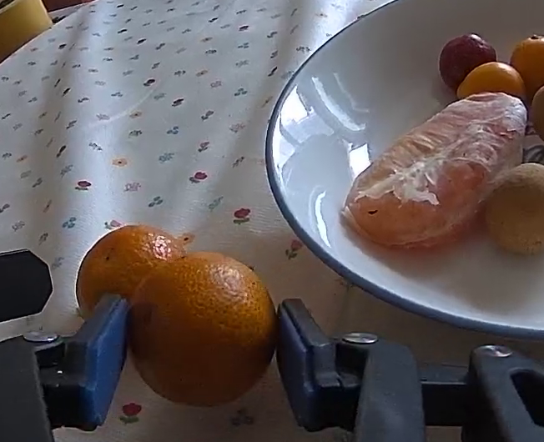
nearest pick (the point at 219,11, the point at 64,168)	point at 64,168
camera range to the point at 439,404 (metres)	0.092
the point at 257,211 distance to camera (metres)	0.244
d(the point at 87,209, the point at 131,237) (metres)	0.100
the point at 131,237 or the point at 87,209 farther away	point at 87,209
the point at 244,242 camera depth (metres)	0.233
